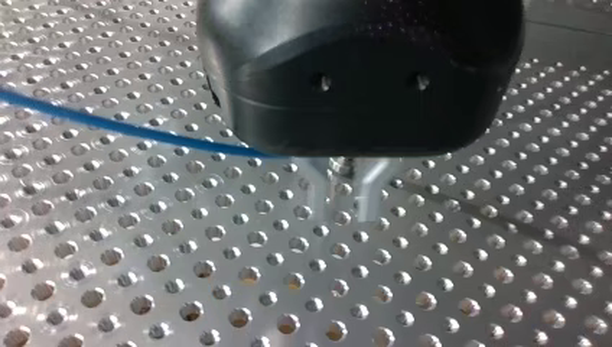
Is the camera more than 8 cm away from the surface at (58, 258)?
yes
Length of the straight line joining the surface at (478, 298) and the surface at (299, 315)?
8.4 cm
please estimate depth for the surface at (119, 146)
23.6 cm
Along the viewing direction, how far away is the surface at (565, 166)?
27.2 cm
